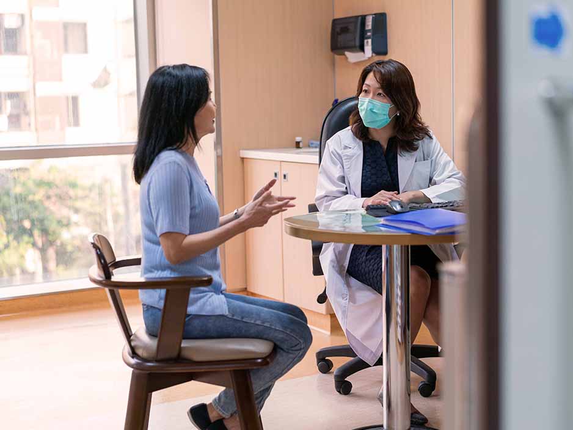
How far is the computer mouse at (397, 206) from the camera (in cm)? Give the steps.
Edge pixels: (386, 208), (408, 205)
True size ≈ 6.2 cm
Apparent size = √((408 − 386)² + (208 − 205)²) = 22 px
Focal length ≈ 790 px
Depth = focal length × true size ÷ apparent size = 790 × 6.2 ÷ 22 = 222.6 cm
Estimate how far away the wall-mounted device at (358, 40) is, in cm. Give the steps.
Edge pixels: (330, 37), (387, 37)
True size ≈ 30.6 cm
Apparent size = 387 − 330 = 57 px
Depth = focal length × true size ÷ apparent size = 790 × 30.6 ÷ 57 = 424.1 cm
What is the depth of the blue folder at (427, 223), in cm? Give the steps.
Edge pixels: (380, 221), (465, 221)
True size ≈ 21.2 cm
Apparent size = 465 − 380 = 85 px
Depth = focal length × true size ÷ apparent size = 790 × 21.2 ÷ 85 = 197.0 cm
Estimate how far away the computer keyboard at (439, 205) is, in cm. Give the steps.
Edge pixels: (408, 205), (463, 205)
True size ≈ 16.0 cm
Apparent size = 463 − 408 = 55 px
Depth = focal length × true size ÷ apparent size = 790 × 16.0 ÷ 55 = 229.8 cm
